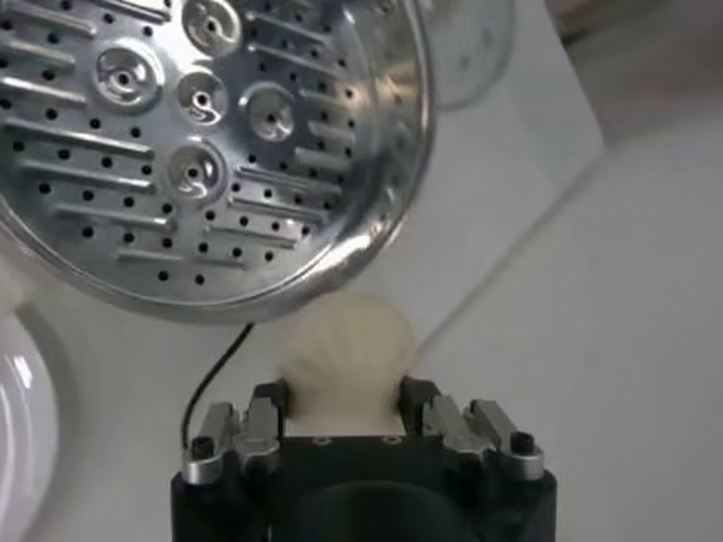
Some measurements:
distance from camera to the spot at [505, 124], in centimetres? 67.8 centimetres
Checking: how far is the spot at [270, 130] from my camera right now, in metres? 0.353 metres
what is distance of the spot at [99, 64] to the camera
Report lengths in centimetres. 29.6 centimetres
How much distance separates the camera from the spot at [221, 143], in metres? 0.336 metres
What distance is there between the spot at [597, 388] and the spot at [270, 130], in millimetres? 639 millimetres
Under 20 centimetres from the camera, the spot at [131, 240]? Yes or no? no
